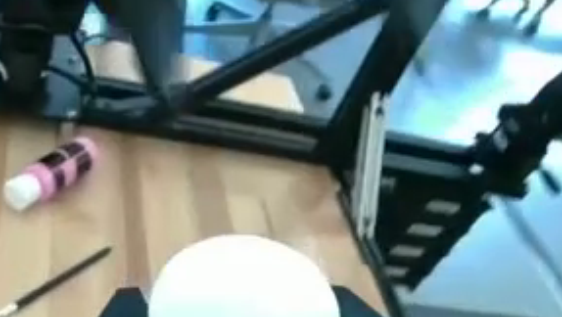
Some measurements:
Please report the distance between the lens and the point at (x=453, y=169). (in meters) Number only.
0.833

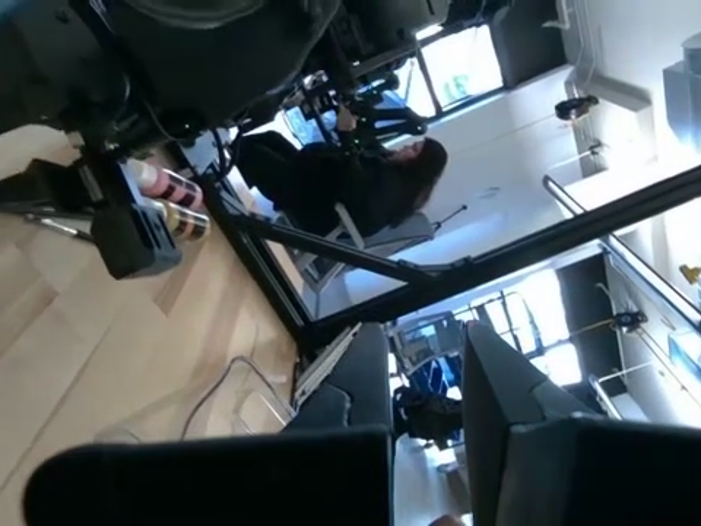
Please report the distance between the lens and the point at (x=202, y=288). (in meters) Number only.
0.535

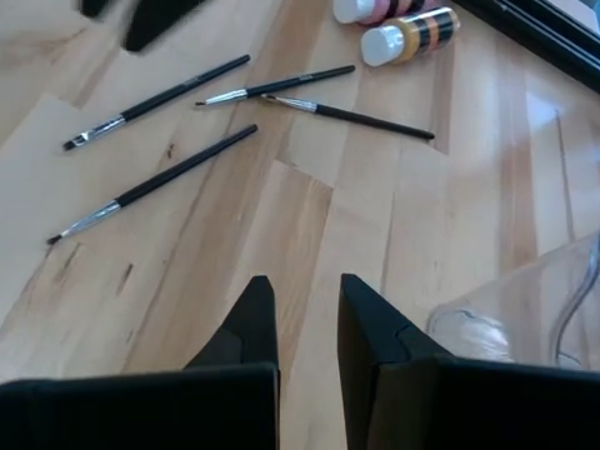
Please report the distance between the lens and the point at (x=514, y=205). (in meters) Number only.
0.344

